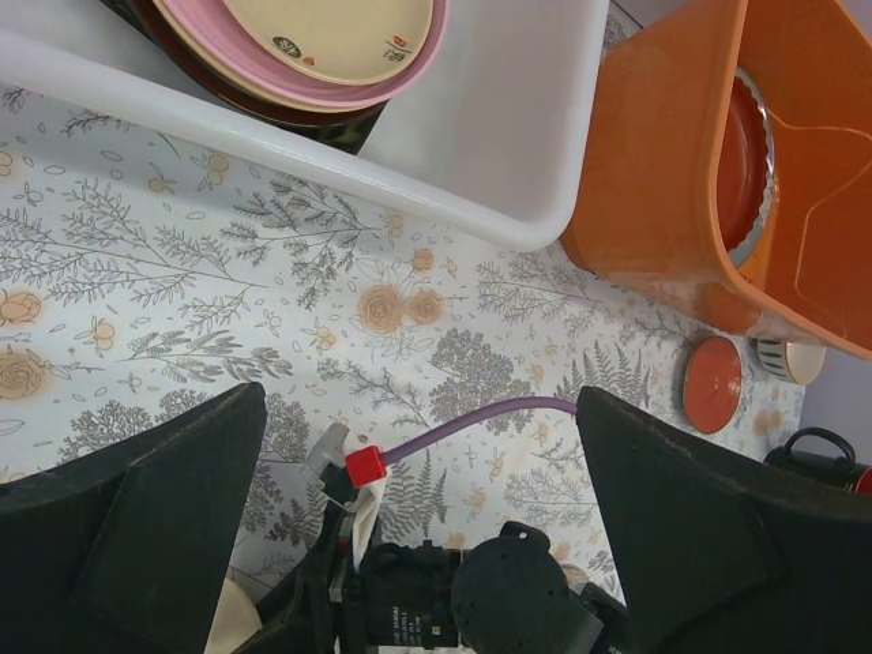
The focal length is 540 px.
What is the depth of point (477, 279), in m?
0.473
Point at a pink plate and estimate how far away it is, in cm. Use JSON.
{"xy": [210, 23], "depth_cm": 29.1}
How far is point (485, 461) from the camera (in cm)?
48.8
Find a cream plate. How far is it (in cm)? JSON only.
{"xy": [341, 41], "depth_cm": 33.9}
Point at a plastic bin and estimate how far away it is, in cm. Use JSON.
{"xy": [477, 150], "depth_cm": 42.1}
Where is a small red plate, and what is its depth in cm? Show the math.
Position in the image: (713, 378)
Edges: (711, 338), (711, 433)
Apparent size = 433 - 338 = 95 px
Physical size ~ 11.7 cm
Depth = focal length * physical size / apparent size = 540 * 11.7 / 95 = 66.5 cm
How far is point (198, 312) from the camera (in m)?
0.355
